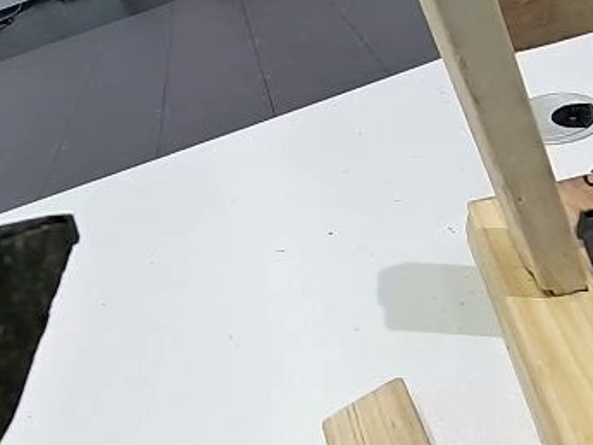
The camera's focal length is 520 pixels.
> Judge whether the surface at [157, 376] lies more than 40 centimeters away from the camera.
no
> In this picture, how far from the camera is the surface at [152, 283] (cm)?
35.6
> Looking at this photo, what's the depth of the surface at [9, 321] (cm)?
8.4
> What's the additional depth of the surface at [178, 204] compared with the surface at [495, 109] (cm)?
26.2
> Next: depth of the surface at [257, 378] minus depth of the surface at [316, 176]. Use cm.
-13.3
